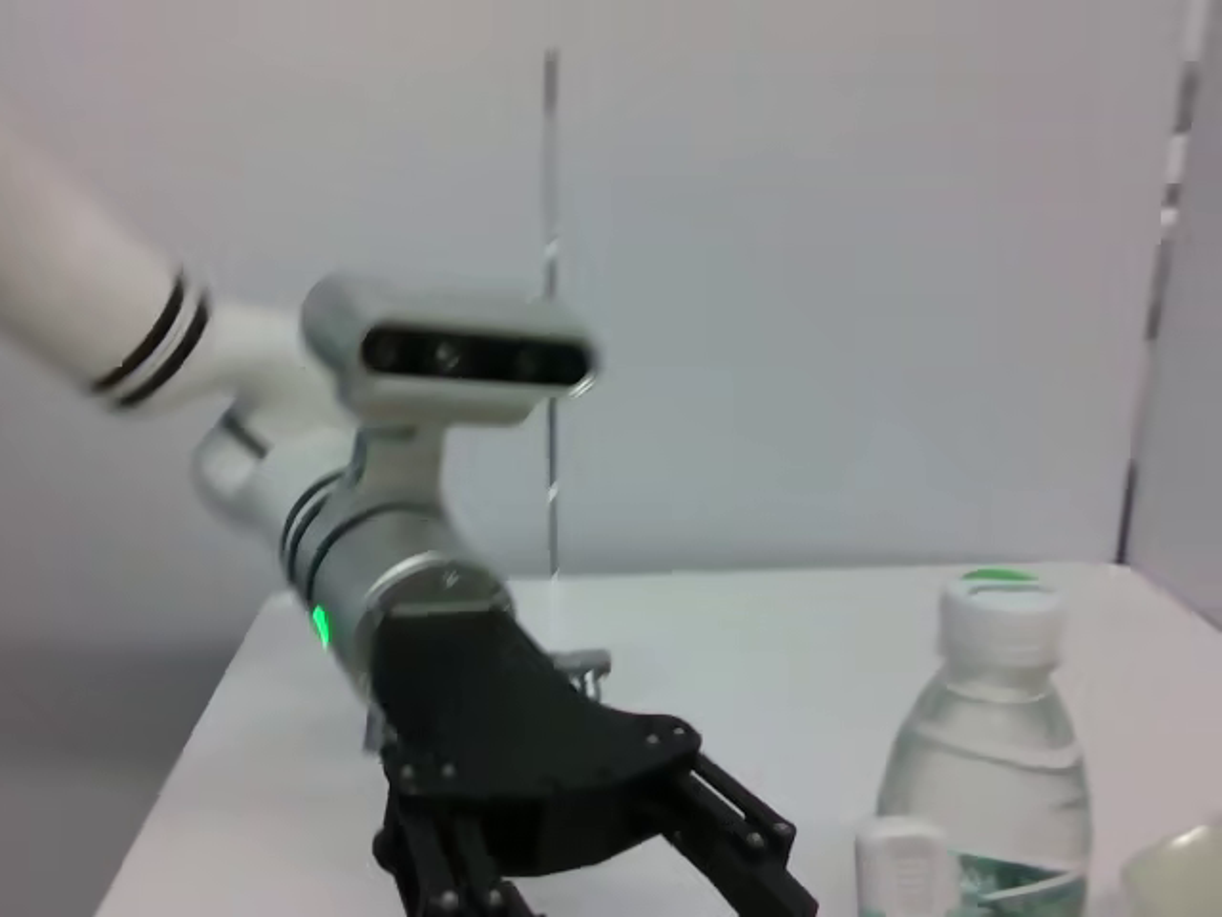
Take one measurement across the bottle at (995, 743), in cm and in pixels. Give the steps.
True size ≈ 4.8 cm
Endpoints: (894, 743), (1075, 743)
Size in the image = 1075 - 894 = 181 px
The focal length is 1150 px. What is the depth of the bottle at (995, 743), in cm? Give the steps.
Distance = focal length * true size / size in the image = 1150 * 4.8 / 181 = 30.5 cm
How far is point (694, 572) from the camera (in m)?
0.814
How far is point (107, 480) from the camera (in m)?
0.770
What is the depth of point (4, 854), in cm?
82.7
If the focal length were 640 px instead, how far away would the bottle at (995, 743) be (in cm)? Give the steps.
Distance = focal length * true size / size in the image = 640 * 4.8 / 181 = 17.0 cm
